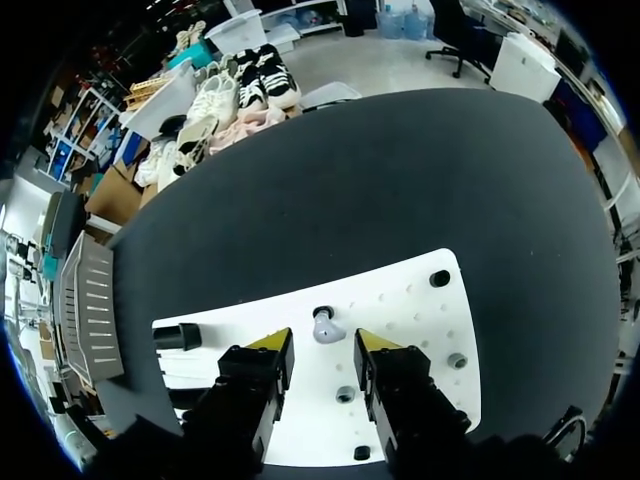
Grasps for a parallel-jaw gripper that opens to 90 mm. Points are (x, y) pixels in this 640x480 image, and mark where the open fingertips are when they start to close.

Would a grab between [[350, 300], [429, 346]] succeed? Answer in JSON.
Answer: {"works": false, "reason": "slips"}

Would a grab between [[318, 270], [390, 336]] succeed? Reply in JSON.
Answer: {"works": false, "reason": "slips"}

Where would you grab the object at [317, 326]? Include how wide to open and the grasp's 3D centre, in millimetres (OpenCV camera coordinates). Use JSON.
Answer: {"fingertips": [[312, 345], [350, 305]], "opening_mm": 36, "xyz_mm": [4, 48, 128]}

